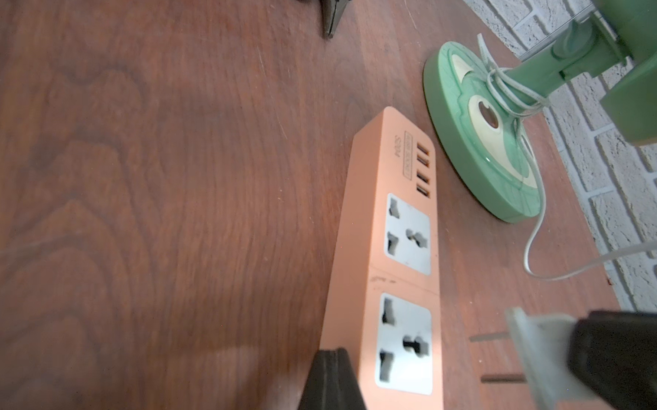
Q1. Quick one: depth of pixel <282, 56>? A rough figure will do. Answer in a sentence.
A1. In this image, the depth of pixel <282, 56> is roughly 0.16 metres.

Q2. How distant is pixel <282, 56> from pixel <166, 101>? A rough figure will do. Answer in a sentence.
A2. Taking depth into account, pixel <166, 101> and pixel <282, 56> are 0.08 metres apart.

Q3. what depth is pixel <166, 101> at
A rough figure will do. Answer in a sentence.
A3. Pixel <166, 101> lies at roughly 0.11 metres from the camera.

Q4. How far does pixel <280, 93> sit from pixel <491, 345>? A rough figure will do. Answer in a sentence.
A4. Going straight from pixel <491, 345> to pixel <280, 93> covers 0.22 metres.

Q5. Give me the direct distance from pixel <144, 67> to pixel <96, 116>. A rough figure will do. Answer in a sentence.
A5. The estimated distance from pixel <96, 116> to pixel <144, 67> is 0.03 metres.

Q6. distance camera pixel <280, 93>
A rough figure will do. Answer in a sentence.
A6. Pixel <280, 93> appears at a camera distance of 0.15 metres.

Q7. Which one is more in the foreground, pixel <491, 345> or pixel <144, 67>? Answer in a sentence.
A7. Checking pixel <491, 345> against pixel <144, 67>, the one with less depth is pixel <144, 67>.

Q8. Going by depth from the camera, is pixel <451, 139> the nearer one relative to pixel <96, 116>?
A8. No

